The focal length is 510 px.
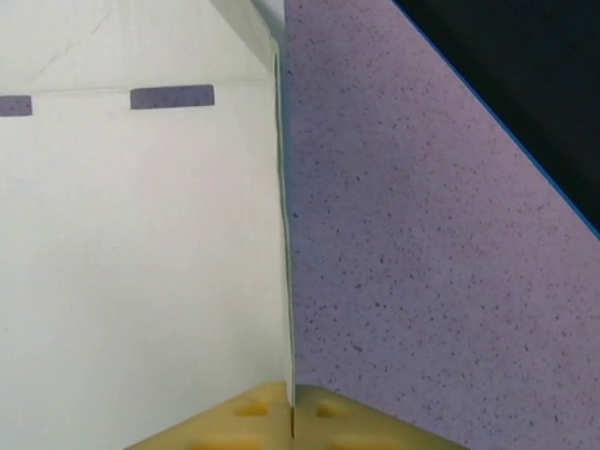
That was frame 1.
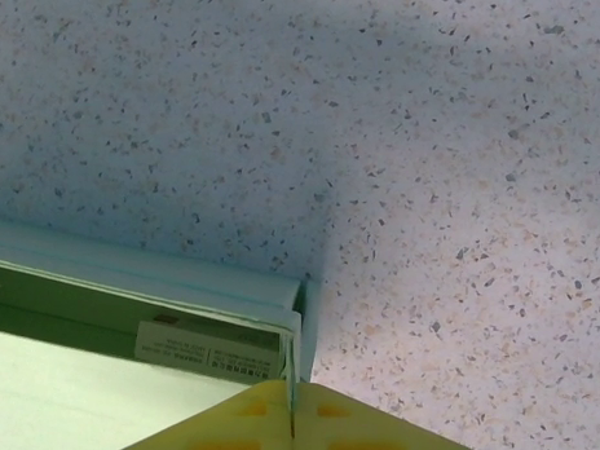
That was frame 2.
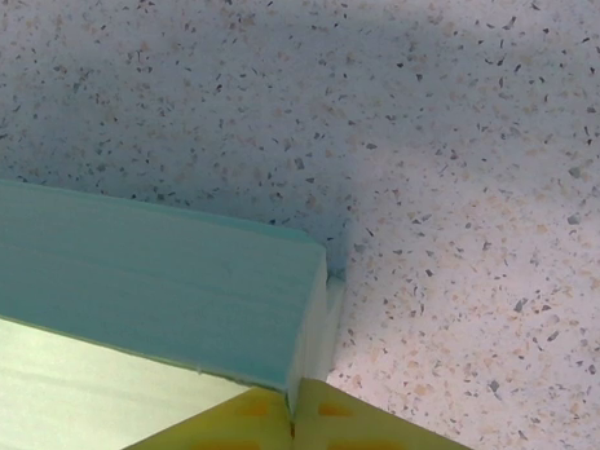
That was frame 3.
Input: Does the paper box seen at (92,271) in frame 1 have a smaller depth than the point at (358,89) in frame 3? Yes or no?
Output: yes
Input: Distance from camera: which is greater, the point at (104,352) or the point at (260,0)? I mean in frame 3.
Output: point at (260,0)
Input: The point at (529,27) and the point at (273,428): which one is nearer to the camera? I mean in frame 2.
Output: point at (273,428)
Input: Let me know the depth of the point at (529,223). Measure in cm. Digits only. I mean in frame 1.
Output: 47.9
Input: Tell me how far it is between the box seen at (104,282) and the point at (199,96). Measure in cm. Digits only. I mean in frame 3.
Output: 11.6
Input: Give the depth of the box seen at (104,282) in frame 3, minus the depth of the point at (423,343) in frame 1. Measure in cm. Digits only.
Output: -28.5
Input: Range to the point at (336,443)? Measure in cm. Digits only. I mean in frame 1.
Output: 7.2
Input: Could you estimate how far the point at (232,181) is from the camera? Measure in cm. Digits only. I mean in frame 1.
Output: 12.6
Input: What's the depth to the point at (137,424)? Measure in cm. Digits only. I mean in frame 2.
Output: 11.3
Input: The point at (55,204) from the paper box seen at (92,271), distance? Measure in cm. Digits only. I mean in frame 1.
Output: 1.9
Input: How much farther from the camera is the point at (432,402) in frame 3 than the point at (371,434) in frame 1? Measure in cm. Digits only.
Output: 12.3
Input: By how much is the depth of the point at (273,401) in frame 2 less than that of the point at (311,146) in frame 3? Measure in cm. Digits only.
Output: 11.5
